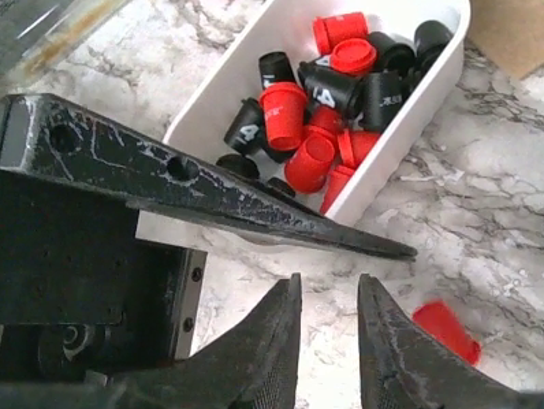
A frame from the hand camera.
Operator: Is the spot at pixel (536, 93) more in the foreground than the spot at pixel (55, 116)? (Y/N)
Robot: N
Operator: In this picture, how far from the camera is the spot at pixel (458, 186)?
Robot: 381 millimeters
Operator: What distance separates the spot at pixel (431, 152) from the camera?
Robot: 400 millimeters
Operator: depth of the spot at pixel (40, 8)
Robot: 674 millimeters
